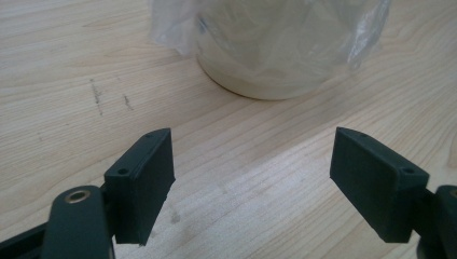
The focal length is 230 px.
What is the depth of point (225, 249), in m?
0.14
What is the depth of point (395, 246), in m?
0.14
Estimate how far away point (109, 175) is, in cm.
6.7
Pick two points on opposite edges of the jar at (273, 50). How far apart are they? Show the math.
Real size ≈ 12.9 cm
Endpoints: (197, 50), (368, 50)
Size in pixels = 368 − 197 = 171 px
